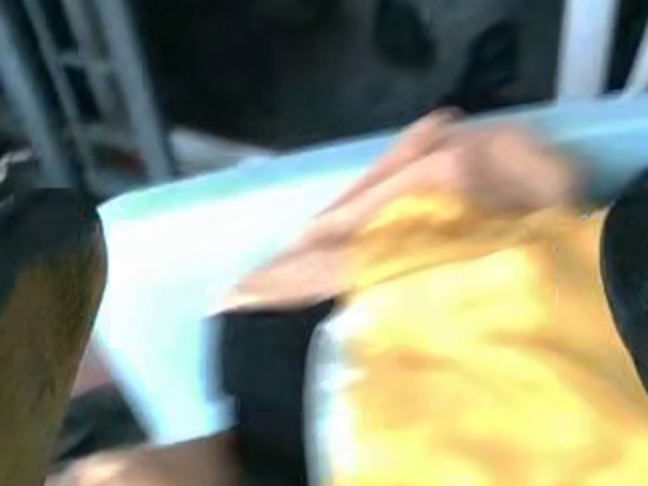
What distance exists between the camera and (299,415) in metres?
0.289

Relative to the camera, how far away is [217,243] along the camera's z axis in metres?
0.365

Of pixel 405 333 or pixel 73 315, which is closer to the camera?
pixel 73 315

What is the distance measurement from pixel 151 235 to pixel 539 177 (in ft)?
0.546

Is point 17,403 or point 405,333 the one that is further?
point 405,333

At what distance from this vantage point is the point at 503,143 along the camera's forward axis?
326 mm

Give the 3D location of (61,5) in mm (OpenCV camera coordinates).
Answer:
(-338, -306, 1024)

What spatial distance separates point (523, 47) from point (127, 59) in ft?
1.597

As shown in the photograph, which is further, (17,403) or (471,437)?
(471,437)

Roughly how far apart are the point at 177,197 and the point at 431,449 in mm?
187

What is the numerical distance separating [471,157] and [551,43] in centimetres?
64.6

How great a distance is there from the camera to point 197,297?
1.211 ft

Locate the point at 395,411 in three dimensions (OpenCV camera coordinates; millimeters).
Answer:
(21, 49, 243)

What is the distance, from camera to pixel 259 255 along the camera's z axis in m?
0.364

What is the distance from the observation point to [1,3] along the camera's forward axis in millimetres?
1002

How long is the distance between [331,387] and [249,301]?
0.062 metres

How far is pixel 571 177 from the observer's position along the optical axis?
328mm

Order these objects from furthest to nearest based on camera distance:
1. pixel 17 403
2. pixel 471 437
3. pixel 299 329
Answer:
pixel 299 329 → pixel 471 437 → pixel 17 403

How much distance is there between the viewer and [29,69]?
3.517ft

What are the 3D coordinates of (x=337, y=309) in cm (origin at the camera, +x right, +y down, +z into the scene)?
(0.5, 2.3, 29.8)

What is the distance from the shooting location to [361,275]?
11.60 inches

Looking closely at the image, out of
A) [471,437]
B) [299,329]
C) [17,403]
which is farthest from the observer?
[299,329]
